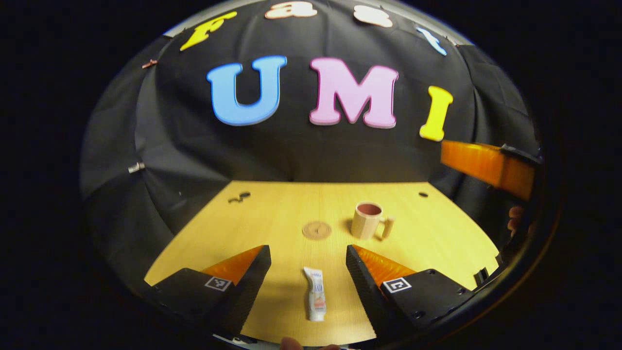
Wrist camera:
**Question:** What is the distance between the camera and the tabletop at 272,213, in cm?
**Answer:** about 53 centimeters

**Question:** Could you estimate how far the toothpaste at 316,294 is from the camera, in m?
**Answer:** about 0.24 meters

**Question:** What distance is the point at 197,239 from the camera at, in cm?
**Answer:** about 36 centimeters

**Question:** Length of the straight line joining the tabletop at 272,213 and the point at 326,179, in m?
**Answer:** about 0.31 meters

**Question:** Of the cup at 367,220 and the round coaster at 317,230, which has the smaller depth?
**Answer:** the cup

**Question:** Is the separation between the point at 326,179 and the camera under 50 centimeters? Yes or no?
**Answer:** no

